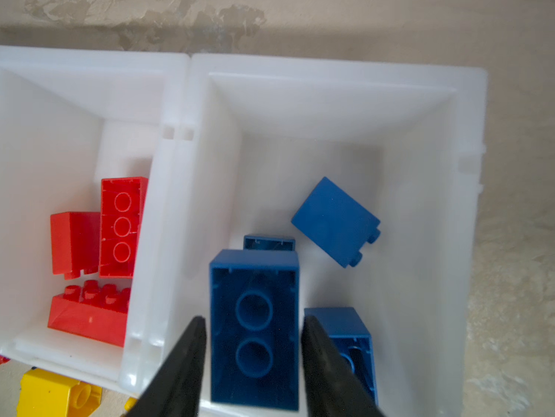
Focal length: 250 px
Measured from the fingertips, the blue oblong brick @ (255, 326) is 12 millimetres away.
